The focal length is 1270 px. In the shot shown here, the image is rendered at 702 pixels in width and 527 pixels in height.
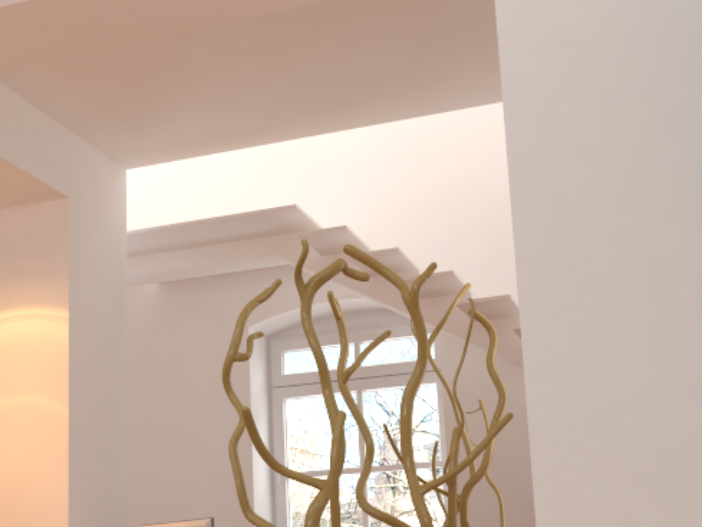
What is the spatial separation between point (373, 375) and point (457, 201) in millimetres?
1283

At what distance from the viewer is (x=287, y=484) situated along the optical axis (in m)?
8.60

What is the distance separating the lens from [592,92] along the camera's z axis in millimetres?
1504

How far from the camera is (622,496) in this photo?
138 centimetres

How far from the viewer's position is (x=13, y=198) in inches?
275

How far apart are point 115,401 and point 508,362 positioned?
2.30 metres

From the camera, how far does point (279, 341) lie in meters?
8.88

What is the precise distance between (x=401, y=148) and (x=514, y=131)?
280 inches

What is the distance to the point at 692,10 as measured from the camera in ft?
4.90

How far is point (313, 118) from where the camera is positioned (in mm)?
7202

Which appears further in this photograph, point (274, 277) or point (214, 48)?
point (274, 277)

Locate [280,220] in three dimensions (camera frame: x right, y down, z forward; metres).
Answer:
(-0.43, -0.26, 7.69)

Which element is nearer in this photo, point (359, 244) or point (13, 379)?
point (13, 379)

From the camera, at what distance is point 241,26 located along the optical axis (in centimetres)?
609

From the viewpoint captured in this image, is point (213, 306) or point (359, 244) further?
point (213, 306)

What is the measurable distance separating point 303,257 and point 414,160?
6983mm

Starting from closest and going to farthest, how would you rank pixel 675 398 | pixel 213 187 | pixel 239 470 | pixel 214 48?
1. pixel 675 398
2. pixel 239 470
3. pixel 214 48
4. pixel 213 187

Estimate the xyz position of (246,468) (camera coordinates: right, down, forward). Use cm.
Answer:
(-69, 136, 835)

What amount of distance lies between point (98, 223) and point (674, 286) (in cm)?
619

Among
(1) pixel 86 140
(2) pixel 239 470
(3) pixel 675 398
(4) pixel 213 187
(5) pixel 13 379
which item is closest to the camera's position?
(3) pixel 675 398

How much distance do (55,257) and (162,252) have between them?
129 cm

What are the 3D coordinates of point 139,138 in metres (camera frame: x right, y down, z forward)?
(-1.22, -0.72, 7.32)

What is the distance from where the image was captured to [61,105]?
6811 millimetres
